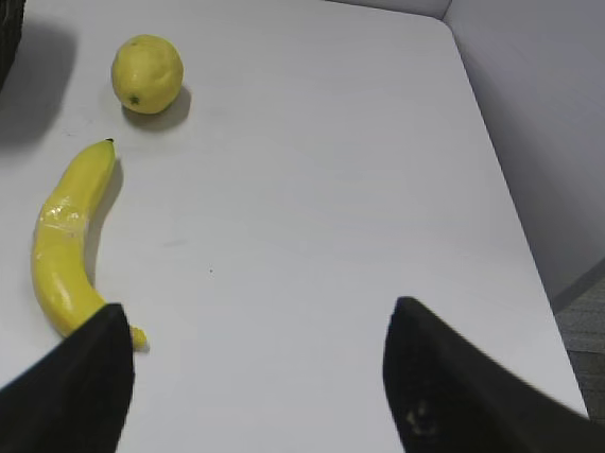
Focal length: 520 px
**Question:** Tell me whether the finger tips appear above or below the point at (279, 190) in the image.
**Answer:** below

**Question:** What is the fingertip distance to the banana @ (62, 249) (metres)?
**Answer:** 0.275 meters

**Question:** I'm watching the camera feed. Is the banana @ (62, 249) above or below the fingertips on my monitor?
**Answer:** above

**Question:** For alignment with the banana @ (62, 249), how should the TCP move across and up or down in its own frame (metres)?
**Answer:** left 0.133 meters, then down 0.084 meters

